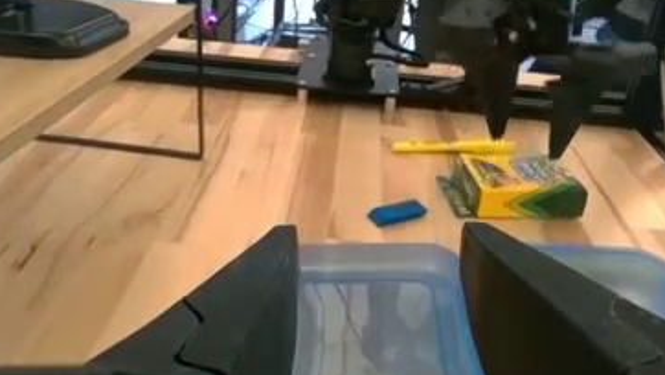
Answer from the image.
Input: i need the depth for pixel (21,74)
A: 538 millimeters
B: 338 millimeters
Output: B
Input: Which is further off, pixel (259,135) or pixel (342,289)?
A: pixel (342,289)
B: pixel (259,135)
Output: B
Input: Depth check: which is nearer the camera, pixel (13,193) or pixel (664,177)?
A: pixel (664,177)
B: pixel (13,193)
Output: B
